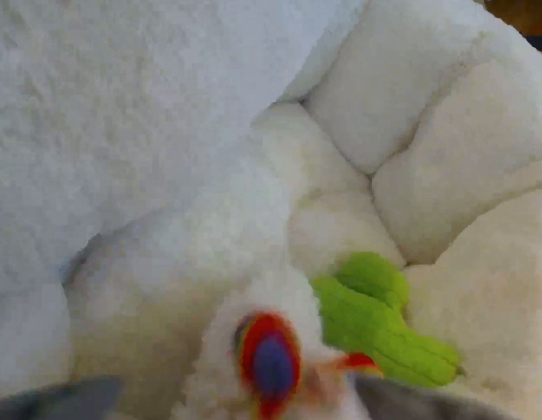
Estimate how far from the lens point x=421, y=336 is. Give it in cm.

About 18.6 centimetres.

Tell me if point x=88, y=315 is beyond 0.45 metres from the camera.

No.

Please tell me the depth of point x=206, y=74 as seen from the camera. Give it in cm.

About 12.2 centimetres.

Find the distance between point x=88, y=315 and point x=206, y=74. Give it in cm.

About 17.2 centimetres.

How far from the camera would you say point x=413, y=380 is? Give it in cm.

About 17.0 centimetres.

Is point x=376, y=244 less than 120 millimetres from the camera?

No.

